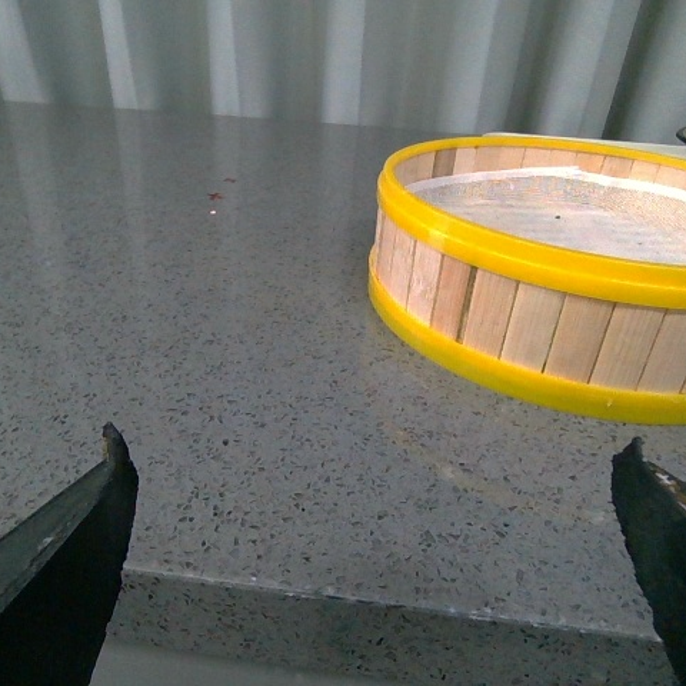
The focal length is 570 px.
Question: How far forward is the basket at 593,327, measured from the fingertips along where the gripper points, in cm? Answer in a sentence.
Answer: Ignoring sideways offset, the basket at 593,327 is ahead of the fingertips along the tool axis by 11.2 centimetres.

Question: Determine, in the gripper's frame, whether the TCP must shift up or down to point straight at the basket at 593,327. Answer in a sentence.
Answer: For pointing at the basket at 593,327, the required vertical shift in the gripper's frame is down.

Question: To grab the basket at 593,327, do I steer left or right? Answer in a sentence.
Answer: To grasp the basket at 593,327, the jaws have to slide right.

